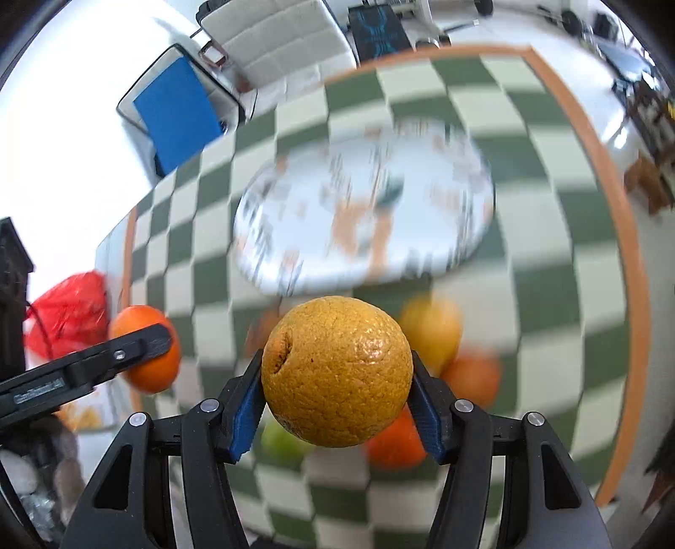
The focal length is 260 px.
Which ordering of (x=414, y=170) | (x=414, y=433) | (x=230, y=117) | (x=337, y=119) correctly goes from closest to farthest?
1. (x=414, y=433)
2. (x=414, y=170)
3. (x=337, y=119)
4. (x=230, y=117)

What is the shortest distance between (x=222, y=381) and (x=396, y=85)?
0.474 meters

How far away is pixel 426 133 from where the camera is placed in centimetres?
22.6

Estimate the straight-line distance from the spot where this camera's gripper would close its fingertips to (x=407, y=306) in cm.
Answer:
13.4

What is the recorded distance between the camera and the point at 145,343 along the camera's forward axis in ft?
0.342

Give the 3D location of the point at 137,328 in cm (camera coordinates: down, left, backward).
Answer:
(2.2, 10.6, -10.9)

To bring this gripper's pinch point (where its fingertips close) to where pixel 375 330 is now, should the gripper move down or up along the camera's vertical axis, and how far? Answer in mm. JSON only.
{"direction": "up", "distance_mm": 22}

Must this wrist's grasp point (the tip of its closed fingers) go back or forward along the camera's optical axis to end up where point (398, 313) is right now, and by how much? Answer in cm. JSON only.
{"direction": "forward", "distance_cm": 11.7}

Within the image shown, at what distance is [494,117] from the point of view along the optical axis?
218mm

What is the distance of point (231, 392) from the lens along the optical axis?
0.081m

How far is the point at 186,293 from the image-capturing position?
1.203 feet

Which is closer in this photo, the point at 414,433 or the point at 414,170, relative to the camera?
the point at 414,433

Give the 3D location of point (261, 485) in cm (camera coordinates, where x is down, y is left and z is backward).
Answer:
(28.7, 10.7, -28.6)

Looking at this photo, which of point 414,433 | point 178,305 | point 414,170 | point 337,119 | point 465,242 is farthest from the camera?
point 178,305

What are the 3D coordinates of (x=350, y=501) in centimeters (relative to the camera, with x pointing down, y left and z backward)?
(26.2, -1.9, -23.8)

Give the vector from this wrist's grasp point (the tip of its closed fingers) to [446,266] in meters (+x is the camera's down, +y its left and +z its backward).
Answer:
(-0.055, -0.101, -0.094)

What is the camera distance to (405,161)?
0.248 m

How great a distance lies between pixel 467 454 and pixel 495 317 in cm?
19.9

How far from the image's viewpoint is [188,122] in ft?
2.246

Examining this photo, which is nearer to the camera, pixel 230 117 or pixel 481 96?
pixel 481 96

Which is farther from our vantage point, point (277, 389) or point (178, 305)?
point (178, 305)

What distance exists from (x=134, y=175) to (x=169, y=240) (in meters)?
0.695

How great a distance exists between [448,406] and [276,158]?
1.159 feet

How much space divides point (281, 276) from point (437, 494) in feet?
0.996

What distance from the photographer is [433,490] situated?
20.6 centimetres

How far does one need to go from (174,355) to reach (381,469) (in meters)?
0.242

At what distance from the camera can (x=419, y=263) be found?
230 millimetres
